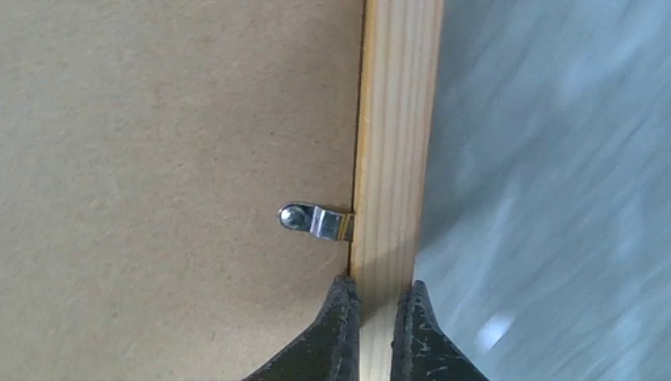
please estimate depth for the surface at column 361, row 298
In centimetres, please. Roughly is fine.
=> 13
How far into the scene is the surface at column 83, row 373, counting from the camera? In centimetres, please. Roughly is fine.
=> 15
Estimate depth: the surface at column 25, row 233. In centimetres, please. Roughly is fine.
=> 14
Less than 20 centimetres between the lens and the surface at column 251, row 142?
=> yep
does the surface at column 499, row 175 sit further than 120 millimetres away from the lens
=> yep
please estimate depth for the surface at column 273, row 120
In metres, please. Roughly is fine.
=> 0.13
